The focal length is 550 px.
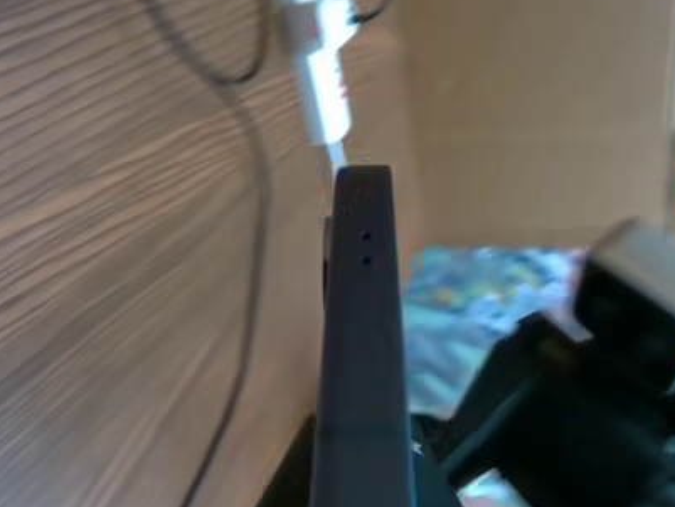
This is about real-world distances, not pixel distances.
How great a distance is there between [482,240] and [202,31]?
740 mm

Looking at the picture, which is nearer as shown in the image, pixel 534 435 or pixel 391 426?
pixel 391 426

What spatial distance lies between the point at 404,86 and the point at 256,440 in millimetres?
656

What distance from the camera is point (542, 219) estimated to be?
98.4 cm

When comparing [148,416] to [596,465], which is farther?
[148,416]

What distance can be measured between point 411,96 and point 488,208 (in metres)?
0.251

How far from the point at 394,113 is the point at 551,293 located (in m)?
0.481

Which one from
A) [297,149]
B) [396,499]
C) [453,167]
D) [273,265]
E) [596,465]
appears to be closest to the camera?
[396,499]

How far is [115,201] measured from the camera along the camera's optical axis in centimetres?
36.3

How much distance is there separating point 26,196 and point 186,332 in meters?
0.162

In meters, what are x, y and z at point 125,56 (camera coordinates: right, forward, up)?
(-0.139, 0.368, 0.130)

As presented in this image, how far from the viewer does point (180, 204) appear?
42.1cm

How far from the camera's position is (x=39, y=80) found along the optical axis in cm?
31.2

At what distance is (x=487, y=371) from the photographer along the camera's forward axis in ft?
0.674

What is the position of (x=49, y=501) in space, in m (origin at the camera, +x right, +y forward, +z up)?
(-0.164, 0.322, -0.142)

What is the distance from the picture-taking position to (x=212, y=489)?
463 millimetres

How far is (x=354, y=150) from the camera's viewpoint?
28.99 inches

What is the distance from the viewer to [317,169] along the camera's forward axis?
24.92 inches

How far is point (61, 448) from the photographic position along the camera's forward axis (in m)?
0.329

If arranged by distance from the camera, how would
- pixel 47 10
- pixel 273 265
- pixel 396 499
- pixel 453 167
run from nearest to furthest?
pixel 396 499
pixel 47 10
pixel 273 265
pixel 453 167

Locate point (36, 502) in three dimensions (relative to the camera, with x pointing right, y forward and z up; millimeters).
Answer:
(-168, 315, -139)

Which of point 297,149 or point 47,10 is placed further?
point 297,149

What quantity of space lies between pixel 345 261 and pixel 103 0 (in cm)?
33.8
